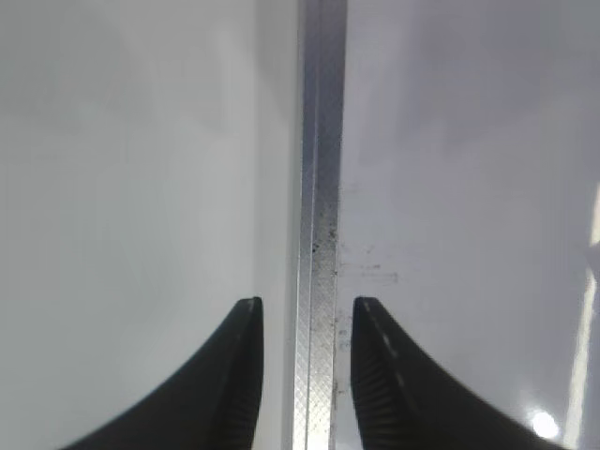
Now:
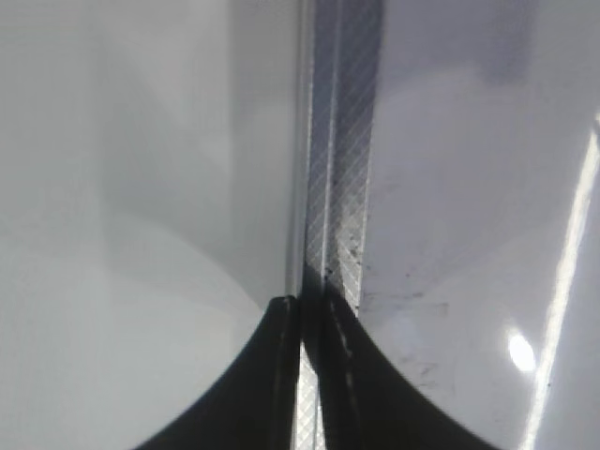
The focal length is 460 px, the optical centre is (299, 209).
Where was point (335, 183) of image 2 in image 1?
[318, 187]
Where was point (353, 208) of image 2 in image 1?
[331, 204]
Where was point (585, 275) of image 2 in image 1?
[497, 256]
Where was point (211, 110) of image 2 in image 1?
[241, 144]
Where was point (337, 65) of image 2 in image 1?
[317, 116]
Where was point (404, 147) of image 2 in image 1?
[362, 167]
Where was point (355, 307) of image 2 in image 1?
[334, 273]
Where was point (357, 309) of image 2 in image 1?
[336, 274]
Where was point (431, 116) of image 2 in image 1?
[378, 147]
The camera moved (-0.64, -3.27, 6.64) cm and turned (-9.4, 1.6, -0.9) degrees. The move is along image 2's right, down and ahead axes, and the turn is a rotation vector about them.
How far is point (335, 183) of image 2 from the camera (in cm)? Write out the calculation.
In image 1: (318, 187)
Lens distortion: small
Without the rotation = (318, 187) rotated by (9.4, -1.6, 0.9) degrees = (306, 110)
Shift in y = 110 - 183 = -73 px
Pixels from centre = 110 - 209 = -99 px
Depth = (focal length * move down - pixels from centre * move ahead) / shift = (460 * (-3.27) - (-99) * 6.64) / (-73) = (-1504.2 - (-657.36)) / (-73) = -846.84 / (-73) = 11.6 cm
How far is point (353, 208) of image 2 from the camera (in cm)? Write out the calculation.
In image 1: (331, 204)
Lens distortion: small
Without the rotation = (331, 204) rotated by (9.4, -1.6, 0.9) degrees = (319, 128)
Shift in y = 128 - 208 = -80 px
Pixels from centre = 128 - 209 = -81 px
Depth = (focal length * move down - pixels from centre * move ahead) / shift = (460 * (-3.27) - (-81) * 6.64) / (-80) = (-1504.2 - (-537.84)) / (-80) = -966.36 / (-80) = 12.1 cm
